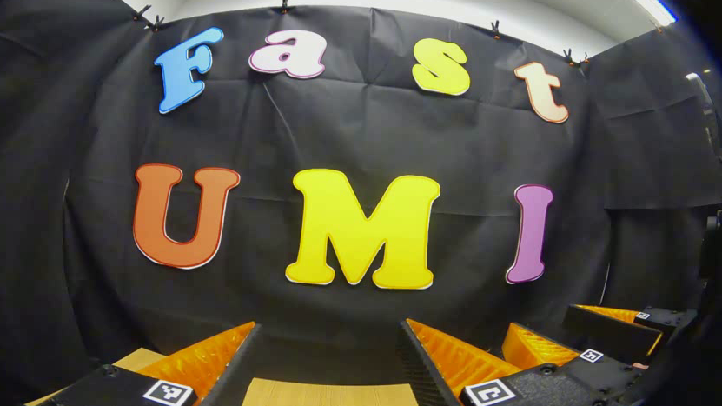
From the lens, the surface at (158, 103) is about 482 mm away.
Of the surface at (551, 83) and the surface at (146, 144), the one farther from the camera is the surface at (551, 83).
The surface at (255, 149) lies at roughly 513 mm from the camera.
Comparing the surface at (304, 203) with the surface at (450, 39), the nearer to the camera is the surface at (304, 203).
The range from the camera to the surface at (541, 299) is 575 mm.
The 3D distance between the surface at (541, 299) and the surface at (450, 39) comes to 843 mm.
